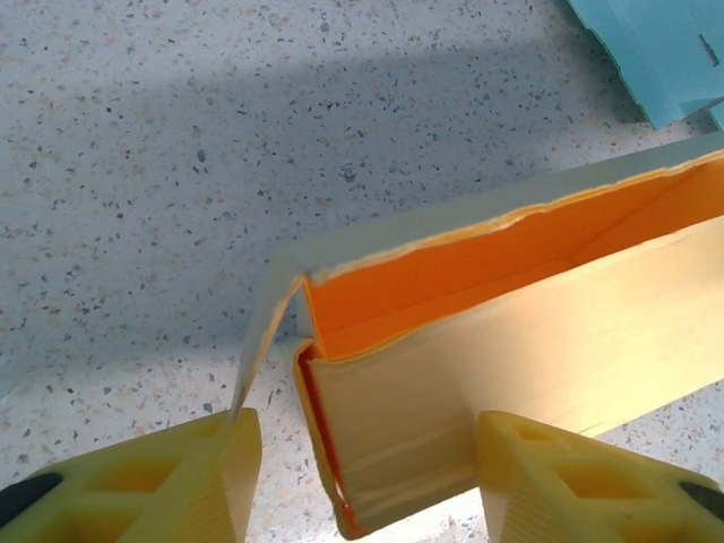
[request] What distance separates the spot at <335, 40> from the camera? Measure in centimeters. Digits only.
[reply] 20.7
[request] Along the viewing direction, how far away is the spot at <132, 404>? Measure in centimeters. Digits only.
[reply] 17.1
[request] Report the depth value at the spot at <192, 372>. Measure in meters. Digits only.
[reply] 0.177
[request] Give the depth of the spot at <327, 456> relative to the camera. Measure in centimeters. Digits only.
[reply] 8.9
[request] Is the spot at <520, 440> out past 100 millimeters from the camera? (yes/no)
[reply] no
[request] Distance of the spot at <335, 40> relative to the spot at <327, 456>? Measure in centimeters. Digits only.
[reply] 18.8
